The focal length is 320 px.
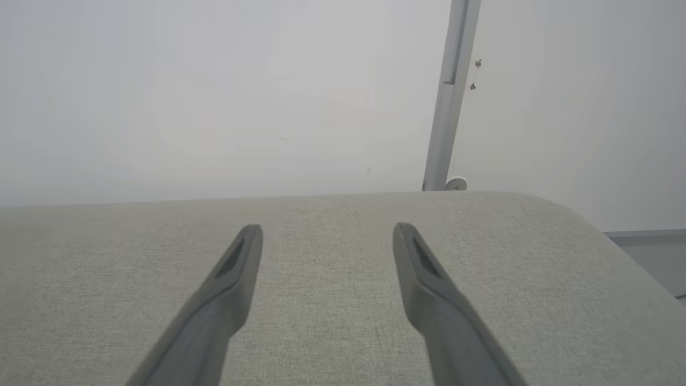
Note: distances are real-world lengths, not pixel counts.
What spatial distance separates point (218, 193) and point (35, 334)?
14.53 inches

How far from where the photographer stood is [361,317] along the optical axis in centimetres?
25.2

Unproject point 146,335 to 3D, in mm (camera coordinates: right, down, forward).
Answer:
(-142, 103, 226)

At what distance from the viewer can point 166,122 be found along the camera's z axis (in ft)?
1.617

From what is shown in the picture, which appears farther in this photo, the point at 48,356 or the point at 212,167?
the point at 212,167

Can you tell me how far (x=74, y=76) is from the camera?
1.429 ft

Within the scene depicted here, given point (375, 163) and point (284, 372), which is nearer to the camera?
point (284, 372)

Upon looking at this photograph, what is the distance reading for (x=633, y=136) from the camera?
2.224 ft

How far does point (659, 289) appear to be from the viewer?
0.303 meters

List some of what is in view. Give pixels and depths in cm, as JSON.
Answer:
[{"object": "thin white pole", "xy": [455, 66], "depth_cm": 54.8}, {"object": "pale wall", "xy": [163, 61], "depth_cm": 44.2}]

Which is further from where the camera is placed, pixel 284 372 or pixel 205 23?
pixel 205 23

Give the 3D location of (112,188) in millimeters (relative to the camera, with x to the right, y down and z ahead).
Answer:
(-411, -7, 543)

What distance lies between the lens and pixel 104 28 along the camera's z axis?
16.06 inches

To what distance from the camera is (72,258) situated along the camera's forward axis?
11.46 inches

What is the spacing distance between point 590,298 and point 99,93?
0.651 meters

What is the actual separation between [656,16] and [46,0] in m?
0.952

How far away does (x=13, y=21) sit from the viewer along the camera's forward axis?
1.262 feet

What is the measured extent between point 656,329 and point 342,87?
436 mm
